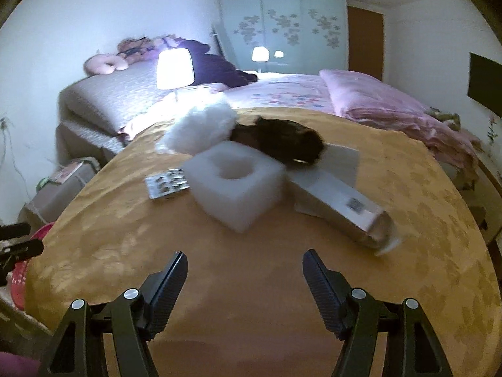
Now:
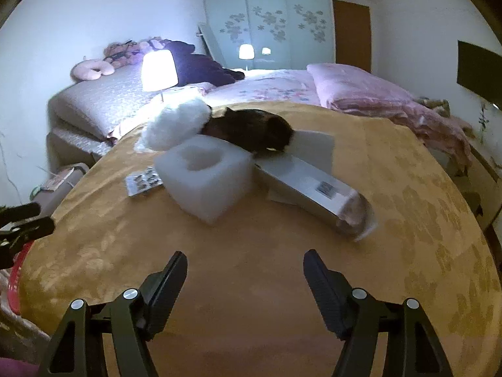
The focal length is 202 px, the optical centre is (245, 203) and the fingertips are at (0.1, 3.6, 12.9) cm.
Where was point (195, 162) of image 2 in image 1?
[227, 170]
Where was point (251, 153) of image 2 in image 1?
[284, 164]
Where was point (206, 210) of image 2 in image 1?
[239, 220]
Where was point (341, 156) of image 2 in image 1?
[361, 169]
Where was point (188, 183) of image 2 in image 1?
[222, 192]
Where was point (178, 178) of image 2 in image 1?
[211, 186]
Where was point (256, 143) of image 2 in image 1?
[289, 154]
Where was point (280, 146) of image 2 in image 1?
[310, 159]
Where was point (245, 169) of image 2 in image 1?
[278, 181]
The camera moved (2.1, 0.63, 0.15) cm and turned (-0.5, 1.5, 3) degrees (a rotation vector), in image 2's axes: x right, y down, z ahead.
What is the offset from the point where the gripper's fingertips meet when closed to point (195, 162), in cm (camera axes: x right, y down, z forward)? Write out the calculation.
In image 1: (227, 170)
Lens distortion: small
Without the rotation = (227, 170) rotated by (0.5, -1.5, -3) degrees = (220, 169)
Shift in x = 220 − 195 = 25 px
Pixels from centre = 220 − 245 = -25 px
Depth = (focal length × move right − pixels from centre × move ahead) / shift = (202 × 2.1 − (-25) × 0.15) / 25 = (424.2 − (-3.75)) / 25 = 427.95 / 25 = 17.1 cm
Right of the camera ≈ -4.4 cm
Down from the camera ≈ -3.7 cm
Offset = (right, down, depth) − fingertips = (-4.4, -3.7, 17.1) − (0.1, 3.6, 12.9) = (-4.5, -7.3, 4.2) cm
Between the fingers? no
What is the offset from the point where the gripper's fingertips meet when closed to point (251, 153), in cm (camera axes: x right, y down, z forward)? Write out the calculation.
In image 1: (284, 164)
Lens distortion: small
Without the rotation = (284, 164) rotated by (0.5, -1.5, -3) degrees = (276, 161)
Shift in x = 276 − 251 = 25 px
Pixels from centre = 276 − 245 = 31 px
Depth = (focal length × move right − pixels from centre × move ahead) / shift = (202 × 2.1 − 31 × 0.15) / 25 = (424.2 − 4.65) / 25 = 419.55 / 25 = 16.8 cm
Right of the camera = (x − centre x) × depth / focal length = (251 − 245) × 16.8 / 202 = 0.5 cm
Down from the camera = (y − centre y) × depth / focal length = (153 − 203) × 16.8 / 202 = -4.2 cm
Offset = (right, down, depth) − fingertips = (0.5, -4.2, 16.8) − (0.1, 3.6, 12.9) = (0.4, -7.8, 3.9) cm
Between the fingers? no
